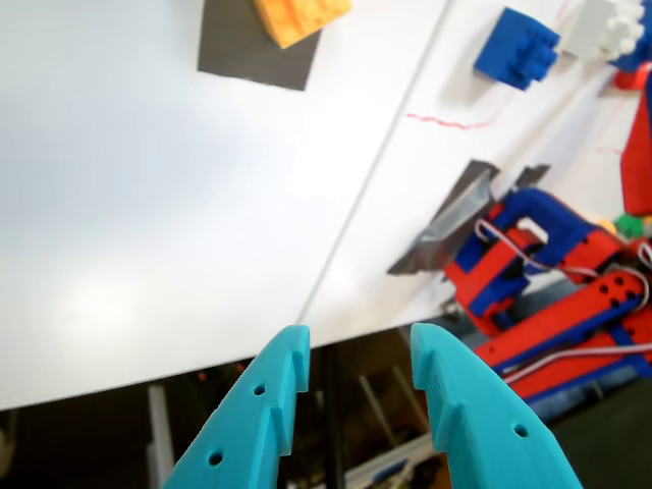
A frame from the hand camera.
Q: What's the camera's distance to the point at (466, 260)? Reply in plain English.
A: The range from the camera to the point at (466, 260) is 305 mm.
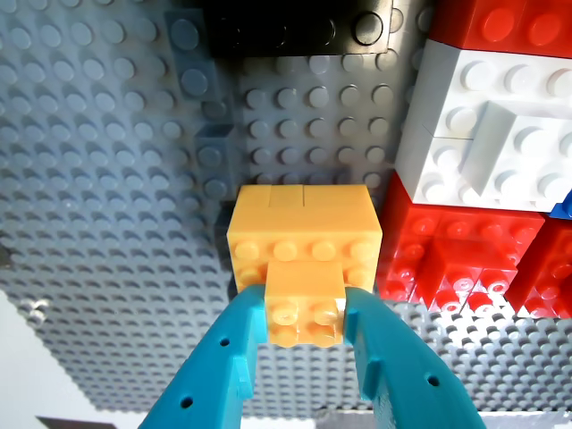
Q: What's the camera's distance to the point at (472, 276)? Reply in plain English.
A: The range from the camera to the point at (472, 276) is 69 mm.
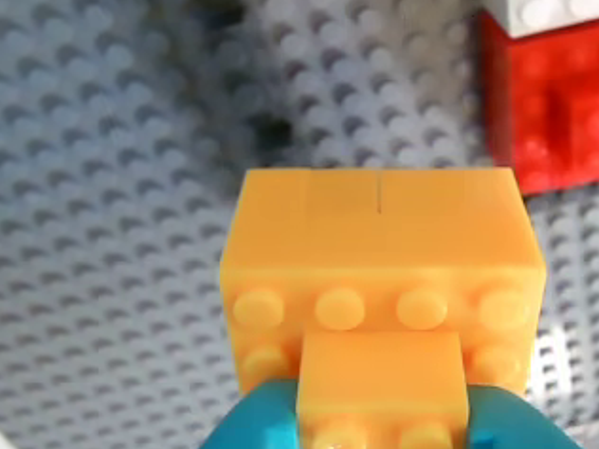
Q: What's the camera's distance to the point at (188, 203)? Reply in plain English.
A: The range from the camera to the point at (188, 203) is 147 mm.
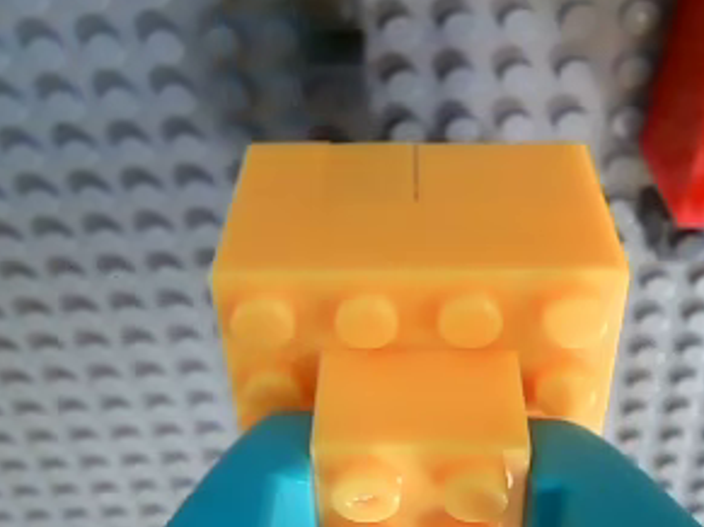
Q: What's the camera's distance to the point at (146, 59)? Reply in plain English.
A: The range from the camera to the point at (146, 59) is 112 mm.
